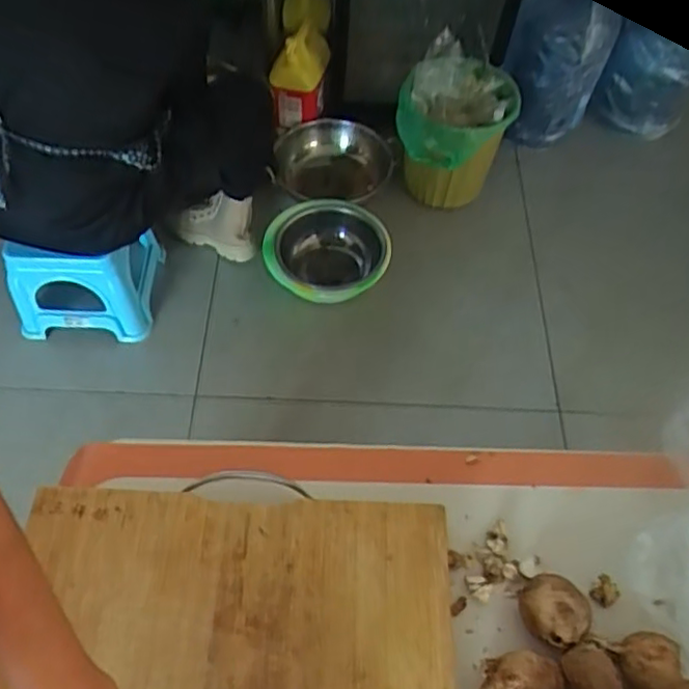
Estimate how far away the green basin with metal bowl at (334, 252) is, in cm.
157.3
